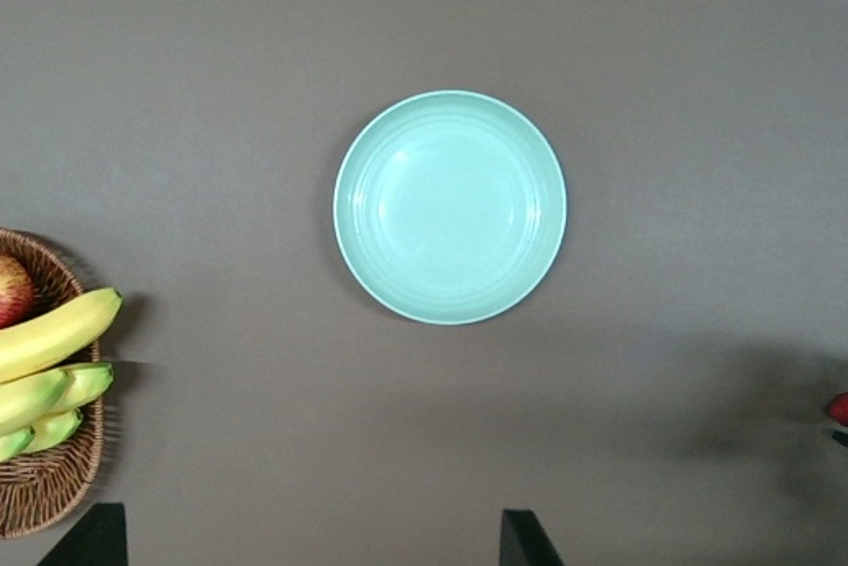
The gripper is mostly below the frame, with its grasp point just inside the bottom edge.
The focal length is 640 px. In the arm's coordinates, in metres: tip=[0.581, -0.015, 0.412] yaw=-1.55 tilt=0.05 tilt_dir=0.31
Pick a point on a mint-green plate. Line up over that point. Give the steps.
Mint-green plate: at (450, 207)
Going straight down, the gripper lands at: (350, 352)
Gap right in the picture ≈ 0.091 m
Gap up in the picture ≈ 0.128 m
Picture right, in the arm's axes = (cos(yaw), sin(yaw)) = (cos(-1.55), sin(-1.55)) = (0.021, -1.000)
Picture up, in the arm's axes = (-sin(yaw), cos(yaw)) = (1.000, 0.021)
Move = gap right · picture right + gap up · picture up = 0.091 · (0.021, -1.000) + 0.128 · (1.000, 0.021) = (0.130, -0.088) m
Goal = tip + move = (0.581, -0.015) + (0.130, -0.088) = (0.711, -0.103) m
Distance to move = √(0.130² + (-0.088)²) = 0.157 m
Lined up to begin with (within 0.02 m)? 0.157 ≥ 0.02, so no
